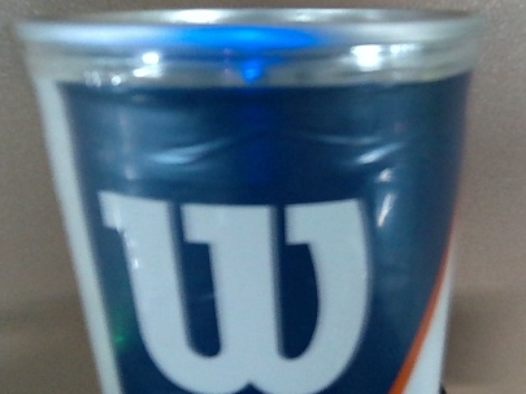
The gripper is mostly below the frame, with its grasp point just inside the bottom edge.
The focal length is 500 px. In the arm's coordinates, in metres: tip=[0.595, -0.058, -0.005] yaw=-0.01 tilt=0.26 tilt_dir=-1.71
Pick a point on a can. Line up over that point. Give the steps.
Can: at (270, 280)
Spot straight below the gripper: (286, 376)
Offset right in the image ≈ 0.002 m
Offset up in the image ≈ 0.064 m
Image right, in the arm's axes = (cos(yaw), sin(yaw)) = (cos(-0.01), sin(-0.01)) = (1.000, -0.010)
Image up, in the arm's axes = (-sin(yaw), cos(yaw)) = (0.010, 1.000)
Move = offset right × image right + offset up × image up = 0.002 × (1.000, -0.010) + 0.064 × (0.010, 1.000) = (0.003, 0.064) m
Target = tip + move = (0.595, -0.058) + (0.003, 0.064) = (0.598, 0.006) m
Distance to move = √(0.003² + 0.064²) = 0.064 m
Lined up to begin with (within 0.02 m)? 0.064 ≥ 0.02, so no
